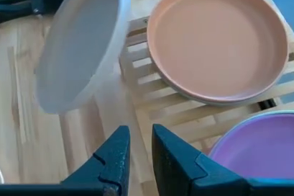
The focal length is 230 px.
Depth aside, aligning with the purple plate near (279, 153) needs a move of 16.5 centimetres to the right and 9.1 centimetres down.
